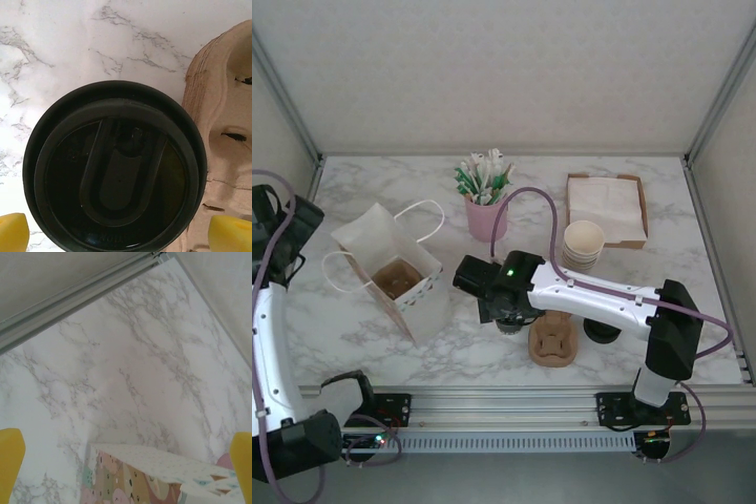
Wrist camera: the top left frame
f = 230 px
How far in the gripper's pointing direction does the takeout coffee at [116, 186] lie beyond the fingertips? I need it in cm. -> about 1.0 cm
